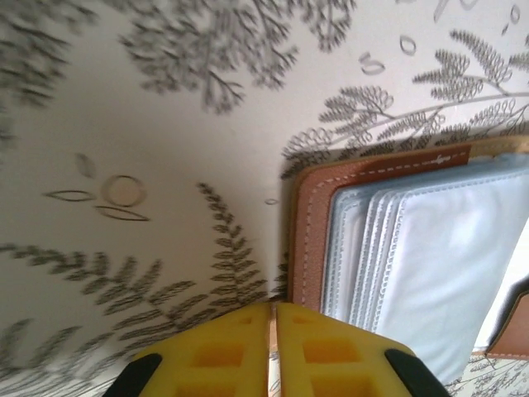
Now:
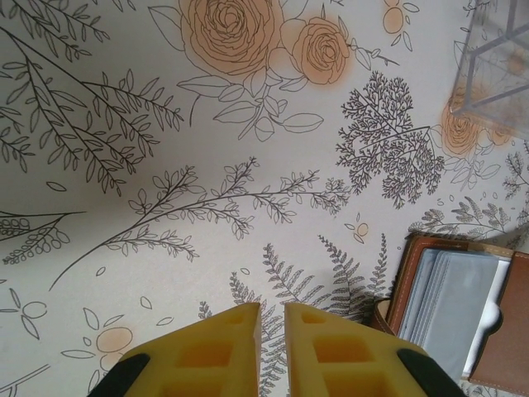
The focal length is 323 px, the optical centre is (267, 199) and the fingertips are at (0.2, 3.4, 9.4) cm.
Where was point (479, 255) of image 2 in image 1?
[491, 175]
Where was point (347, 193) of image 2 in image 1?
out of view
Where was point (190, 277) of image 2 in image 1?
out of view
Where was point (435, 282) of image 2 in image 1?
[375, 255]
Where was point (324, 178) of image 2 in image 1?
out of view
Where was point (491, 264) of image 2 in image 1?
[523, 185]
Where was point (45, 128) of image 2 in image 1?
out of view
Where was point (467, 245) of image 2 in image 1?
[468, 150]
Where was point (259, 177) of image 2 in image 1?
out of view
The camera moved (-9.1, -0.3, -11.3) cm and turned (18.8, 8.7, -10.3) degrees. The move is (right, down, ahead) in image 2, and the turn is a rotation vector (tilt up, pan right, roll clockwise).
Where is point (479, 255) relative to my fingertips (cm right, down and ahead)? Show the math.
Match in image 1: (491, 175)
Lens distortion: small
With the camera's turn undone = (491, 175) rotated by (-18.8, -8.7, 10.3) degrees = (425, 315)
Parallax in y = 315 - 255 = 60 px
Pixels from centre = 315 - 199 = 116 px
Depth = (focal length × move down - pixels from centre × move ahead) / parallax = (323 × (-0.3) - 116 × (-11.3)) / 60 = (-96.9 - (-1310.8)) / 60 = 1213.9 / 60 = 20.2 cm
Right of the camera ≈ 13.5 cm
Down from the camera ≈ 3.6 cm
Offset = (right, down, depth) - fingertips = (13.5, 3.6, 20.2) - (0.2, 3.4, 9.4) = (13.3, 0.2, 10.8) cm
Between the fingers? no
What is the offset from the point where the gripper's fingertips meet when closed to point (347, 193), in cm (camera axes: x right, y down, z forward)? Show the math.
Match in image 1: out of view, so can't triangulate
Depth ≈ 16.1 cm
Right of the camera = (x - centre x) × depth / focal length = (347 - 267) × 16.1 / 323 = 4.0 cm
Down from the camera = (y - centre y) × depth / focal length = (193 - 199) × 16.1 / 323 = -0.3 cm
Offset = (right, down, depth) - fingertips = (4.0, -0.3, 16.1) - (0.2, 3.4, 9.4) = (3.8, -3.7, 6.7) cm
Between the fingers? no
